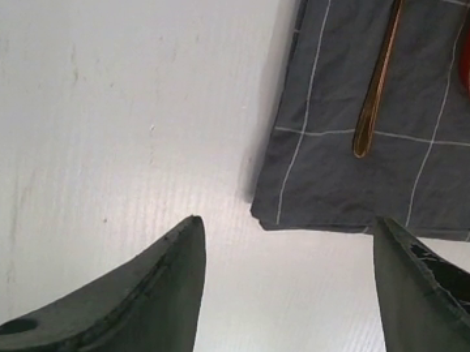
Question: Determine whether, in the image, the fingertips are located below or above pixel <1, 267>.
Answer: above

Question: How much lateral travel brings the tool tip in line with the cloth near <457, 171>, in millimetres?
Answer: right 114 mm

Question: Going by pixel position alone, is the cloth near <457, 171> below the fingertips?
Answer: no

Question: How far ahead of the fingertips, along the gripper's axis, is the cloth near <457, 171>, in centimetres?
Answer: 13.6 cm

